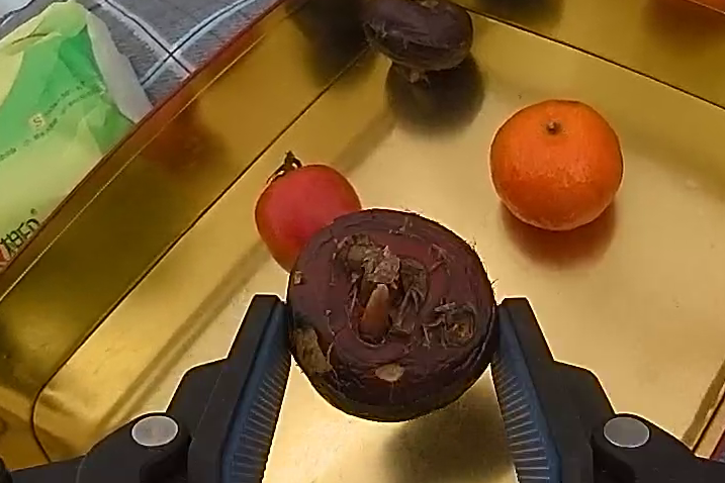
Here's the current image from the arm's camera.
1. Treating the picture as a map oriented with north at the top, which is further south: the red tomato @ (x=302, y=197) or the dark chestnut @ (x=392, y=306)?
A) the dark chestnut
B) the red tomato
A
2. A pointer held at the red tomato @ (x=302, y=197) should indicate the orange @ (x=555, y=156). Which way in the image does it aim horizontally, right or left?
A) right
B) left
A
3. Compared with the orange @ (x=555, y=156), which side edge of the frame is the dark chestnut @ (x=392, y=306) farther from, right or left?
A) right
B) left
A
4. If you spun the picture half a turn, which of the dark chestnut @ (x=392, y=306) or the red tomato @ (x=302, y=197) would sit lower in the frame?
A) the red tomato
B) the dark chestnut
A
